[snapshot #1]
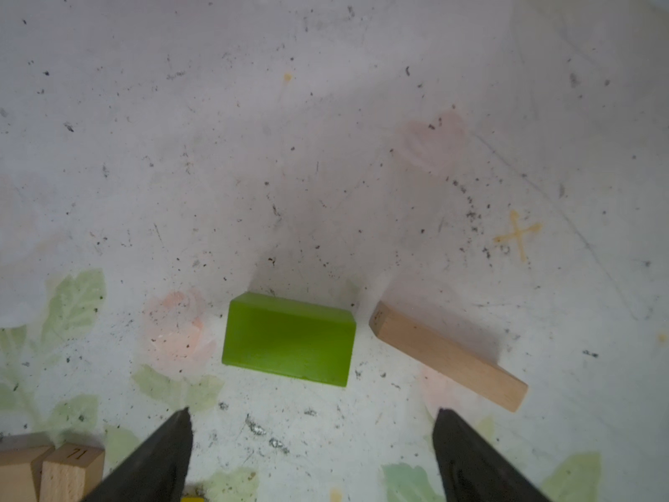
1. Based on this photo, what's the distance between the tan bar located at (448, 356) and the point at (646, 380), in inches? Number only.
4.9
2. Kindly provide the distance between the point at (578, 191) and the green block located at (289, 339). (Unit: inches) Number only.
6.8
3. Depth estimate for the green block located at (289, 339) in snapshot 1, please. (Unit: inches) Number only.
5.1
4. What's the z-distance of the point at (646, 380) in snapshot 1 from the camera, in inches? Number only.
6.6
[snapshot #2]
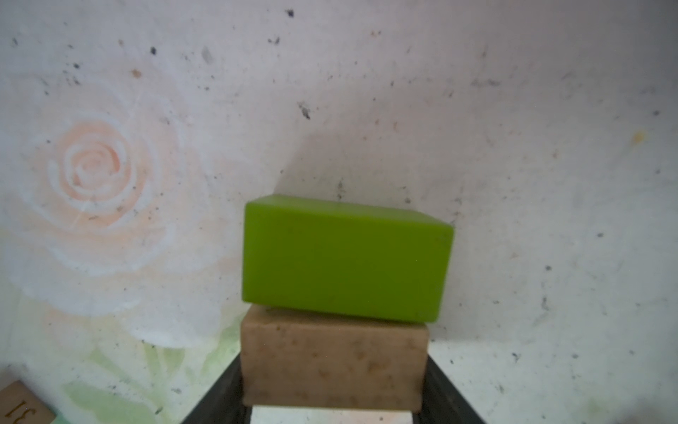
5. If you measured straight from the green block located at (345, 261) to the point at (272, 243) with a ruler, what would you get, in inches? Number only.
0.9
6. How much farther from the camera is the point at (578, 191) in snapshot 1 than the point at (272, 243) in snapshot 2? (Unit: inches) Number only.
3.8
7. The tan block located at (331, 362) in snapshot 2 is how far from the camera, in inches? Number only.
2.9
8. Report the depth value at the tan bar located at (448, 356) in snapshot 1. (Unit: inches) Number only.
5.4
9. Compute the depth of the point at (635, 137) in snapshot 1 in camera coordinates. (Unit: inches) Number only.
6.5
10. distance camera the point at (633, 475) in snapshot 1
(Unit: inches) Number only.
6.6
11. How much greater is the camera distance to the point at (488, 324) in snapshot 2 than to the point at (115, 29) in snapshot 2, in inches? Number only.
0.8
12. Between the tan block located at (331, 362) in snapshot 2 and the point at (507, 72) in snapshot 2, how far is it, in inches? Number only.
4.5
